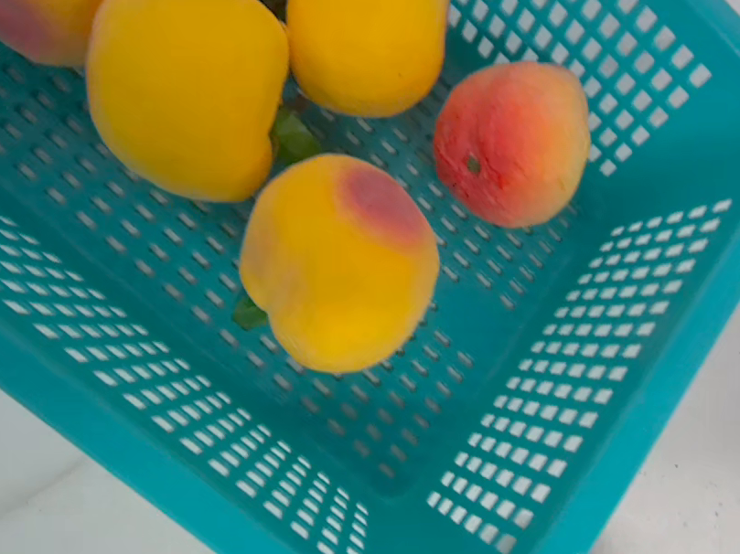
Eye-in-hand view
<question>If paper is unrolled rightward across the image from beyond both, which of the yellow peach at (339, 257) or the orange-pink peach at (510, 128) vanishes under it first?</question>
<answer>the yellow peach</answer>
<question>After a left-right flip of the image, is the orange-pink peach at (510, 128) to the left or right of the yellow peach at (339, 257)?</question>
<answer>left</answer>
<question>If someone viewed this photo upside down, would the orange-pink peach at (510, 128) look higher than the yellow peach at (339, 257) to them?</question>
<answer>no</answer>
